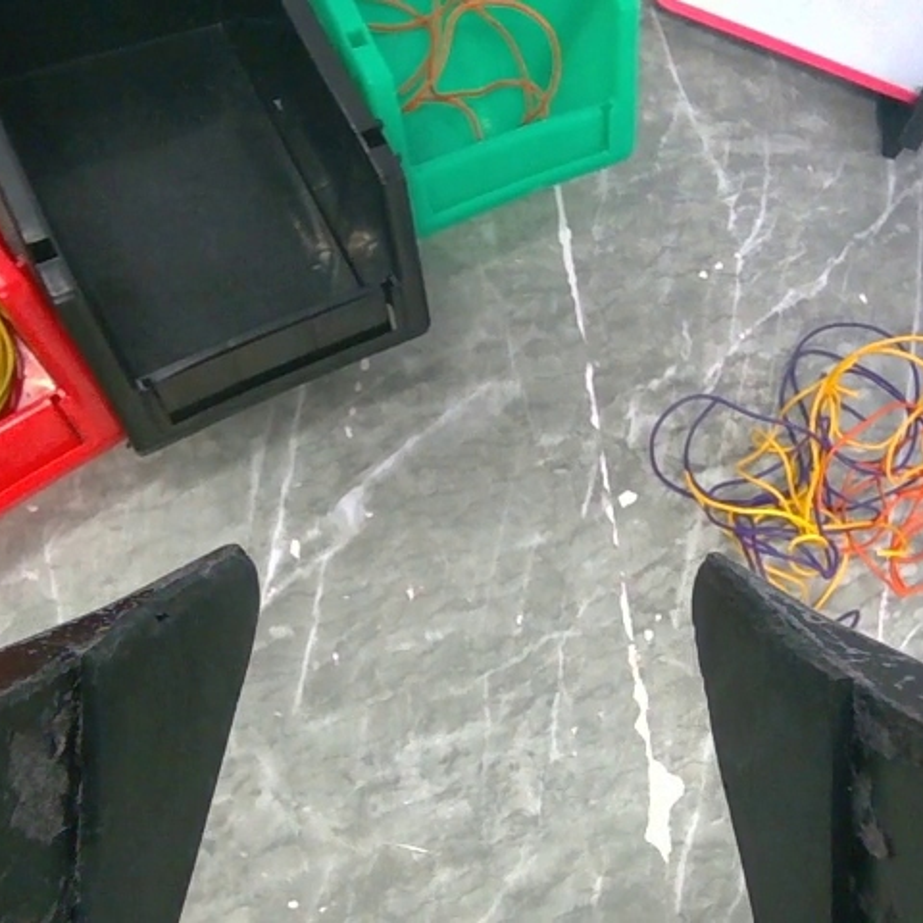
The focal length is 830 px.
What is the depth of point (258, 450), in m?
0.331
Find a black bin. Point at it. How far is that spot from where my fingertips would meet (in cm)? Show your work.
Where the fingertips would meet: at (471, 564), depth ≈ 14.9 cm
Black bin: at (193, 164), depth ≈ 34.5 cm
Forward = object depth - fingertip depth = 34.5 - 14.9 = 19.6 cm
Right of the fingertips ≈ -12.4 cm
Down from the fingertips ≈ -14.4 cm
Distance = √(forward² + right² + down²) = √(19.6² + (-12.4)² + (-14.4)²) = 27.3 cm
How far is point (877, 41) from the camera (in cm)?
42.5
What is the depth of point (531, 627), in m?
0.347
